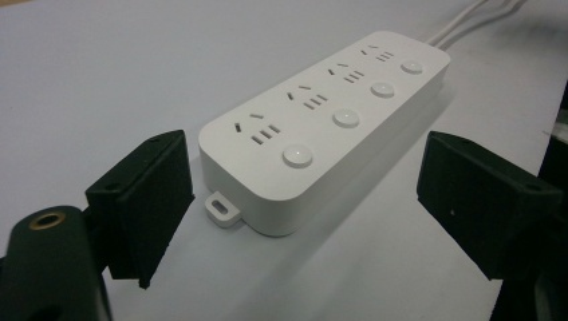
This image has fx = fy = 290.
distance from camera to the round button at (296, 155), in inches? 5.7
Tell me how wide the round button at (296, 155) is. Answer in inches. 0.5
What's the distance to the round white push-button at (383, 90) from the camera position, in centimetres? 18.7
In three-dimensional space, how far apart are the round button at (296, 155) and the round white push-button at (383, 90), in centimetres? 8.4
